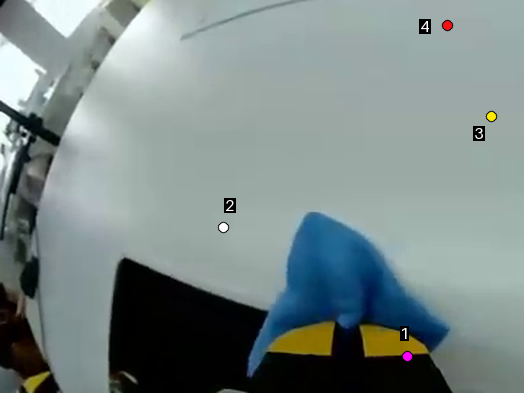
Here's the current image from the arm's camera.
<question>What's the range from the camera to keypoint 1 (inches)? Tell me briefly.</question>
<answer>About 2.8in from the camera.</answer>
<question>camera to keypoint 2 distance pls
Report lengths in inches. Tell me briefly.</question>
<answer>Looks like 7.4in.</answer>
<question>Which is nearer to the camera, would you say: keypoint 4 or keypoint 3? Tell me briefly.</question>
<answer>Should be keypoint 3.</answer>
